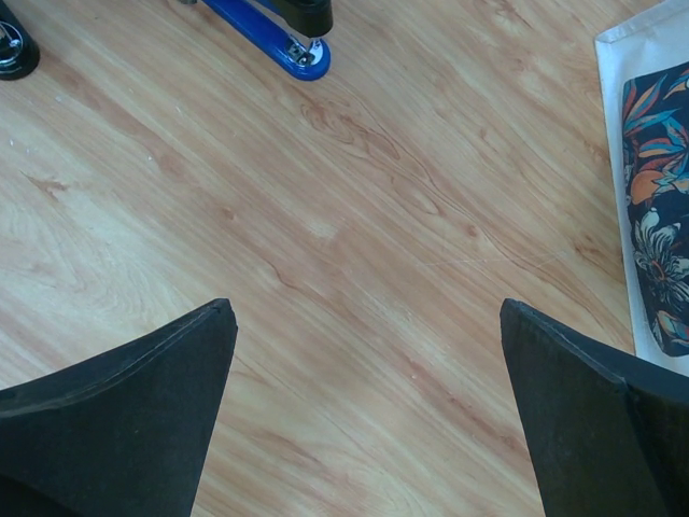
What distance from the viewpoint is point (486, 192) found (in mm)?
364

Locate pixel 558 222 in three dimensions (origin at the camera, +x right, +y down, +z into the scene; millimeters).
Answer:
(177, -30, 373)

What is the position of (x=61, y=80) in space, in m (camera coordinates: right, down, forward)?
(-0.189, -0.119, 0.317)

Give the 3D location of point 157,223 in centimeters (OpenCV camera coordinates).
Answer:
(-12.4, -2.3, 31.4)

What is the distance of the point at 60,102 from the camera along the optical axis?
12.38 inches

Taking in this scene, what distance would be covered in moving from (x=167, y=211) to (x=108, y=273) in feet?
0.177

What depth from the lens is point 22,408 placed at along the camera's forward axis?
0.225ft

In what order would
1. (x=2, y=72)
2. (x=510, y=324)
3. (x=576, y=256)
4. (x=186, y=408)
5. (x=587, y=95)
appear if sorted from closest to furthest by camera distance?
(x=186, y=408)
(x=510, y=324)
(x=2, y=72)
(x=576, y=256)
(x=587, y=95)

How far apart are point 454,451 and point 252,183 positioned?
24.0 centimetres

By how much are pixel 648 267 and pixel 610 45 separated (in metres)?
0.211

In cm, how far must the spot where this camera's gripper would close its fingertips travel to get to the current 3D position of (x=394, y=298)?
19.1

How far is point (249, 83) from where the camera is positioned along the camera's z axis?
1.119ft

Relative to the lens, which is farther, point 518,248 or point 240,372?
point 518,248

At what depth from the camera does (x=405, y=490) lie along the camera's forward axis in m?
0.318

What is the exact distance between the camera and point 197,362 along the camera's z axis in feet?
0.383

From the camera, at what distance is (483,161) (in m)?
0.368

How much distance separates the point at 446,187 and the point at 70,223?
0.862ft

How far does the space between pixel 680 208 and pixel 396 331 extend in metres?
0.211

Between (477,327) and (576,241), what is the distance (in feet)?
0.384

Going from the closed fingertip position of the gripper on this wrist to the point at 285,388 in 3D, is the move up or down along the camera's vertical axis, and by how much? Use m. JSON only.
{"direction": "down", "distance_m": 0.070}

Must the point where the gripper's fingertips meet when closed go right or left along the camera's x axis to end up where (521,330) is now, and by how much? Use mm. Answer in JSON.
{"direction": "right", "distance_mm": 46}

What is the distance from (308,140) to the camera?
343 mm

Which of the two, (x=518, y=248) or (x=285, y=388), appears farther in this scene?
(x=518, y=248)

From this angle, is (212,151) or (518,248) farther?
(518,248)

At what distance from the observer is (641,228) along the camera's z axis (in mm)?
326

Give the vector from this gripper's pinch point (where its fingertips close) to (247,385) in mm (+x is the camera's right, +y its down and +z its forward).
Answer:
(-66, 66, 160)

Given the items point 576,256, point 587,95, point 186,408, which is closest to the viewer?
point 186,408
